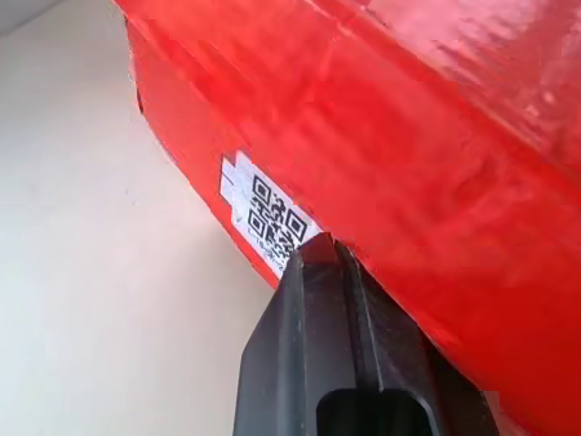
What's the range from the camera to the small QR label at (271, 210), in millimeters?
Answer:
approx. 104 mm
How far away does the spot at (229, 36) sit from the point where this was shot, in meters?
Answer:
approx. 0.081 m
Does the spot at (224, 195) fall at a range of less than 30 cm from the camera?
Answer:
yes
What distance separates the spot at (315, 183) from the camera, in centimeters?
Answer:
approx. 7.9 cm
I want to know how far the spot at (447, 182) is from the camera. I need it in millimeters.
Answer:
approx. 61 mm
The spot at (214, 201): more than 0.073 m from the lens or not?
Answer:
yes
